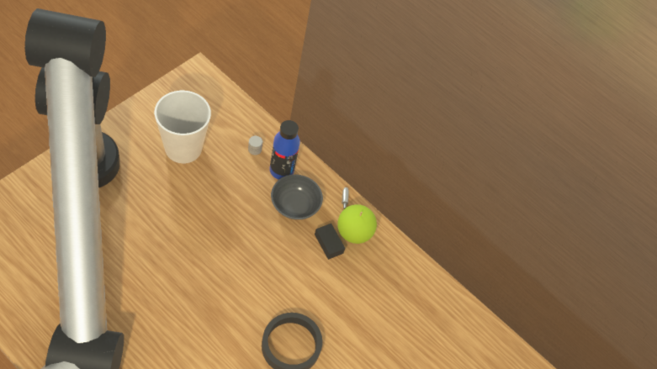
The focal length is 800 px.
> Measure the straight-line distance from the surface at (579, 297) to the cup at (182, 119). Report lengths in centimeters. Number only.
91
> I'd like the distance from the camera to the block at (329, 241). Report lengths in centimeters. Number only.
133
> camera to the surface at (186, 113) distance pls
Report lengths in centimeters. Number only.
138
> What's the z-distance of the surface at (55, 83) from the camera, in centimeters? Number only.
109
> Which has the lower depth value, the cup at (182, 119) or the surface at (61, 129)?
surface at (61, 129)
